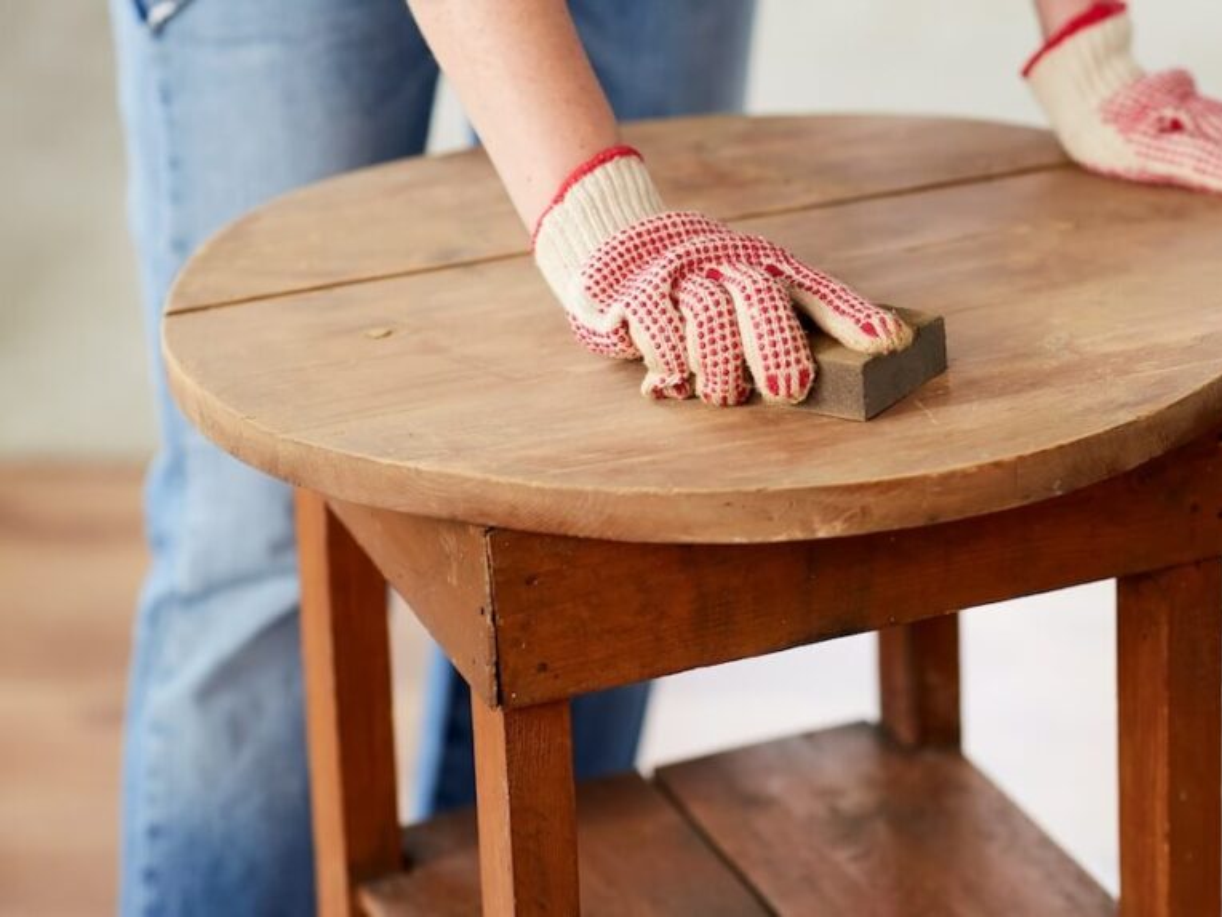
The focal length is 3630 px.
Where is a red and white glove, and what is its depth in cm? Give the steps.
Location: (691, 292)
Edges: (538, 223), (894, 349)
Span in pixels = √((894 − 538)² + (349 − 223)²) = 378 px
True span ≈ 16.1 cm
Distance from the camera = focal length × true span / span in pixels = 3630 × 16.1 / 378 = 154.6 cm
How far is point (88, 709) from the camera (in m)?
2.71
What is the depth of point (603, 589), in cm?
150.6
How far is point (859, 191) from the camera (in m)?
1.82
